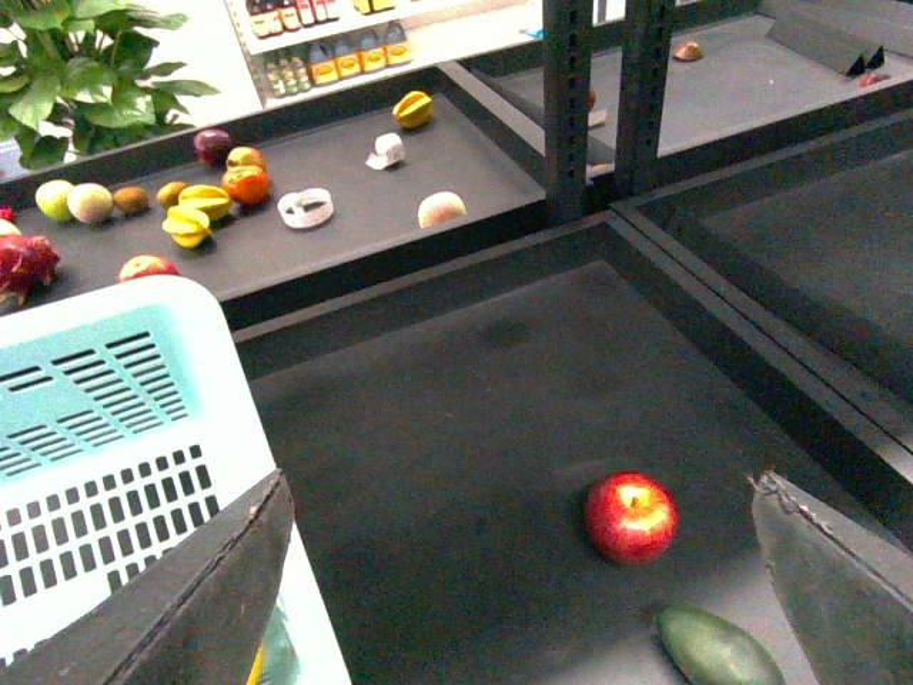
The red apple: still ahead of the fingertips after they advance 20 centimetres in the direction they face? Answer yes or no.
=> Yes.
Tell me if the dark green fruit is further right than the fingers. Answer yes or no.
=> Yes.
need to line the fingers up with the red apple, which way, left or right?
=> right
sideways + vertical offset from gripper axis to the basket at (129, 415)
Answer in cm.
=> 24.3 to the left and 17.3 down
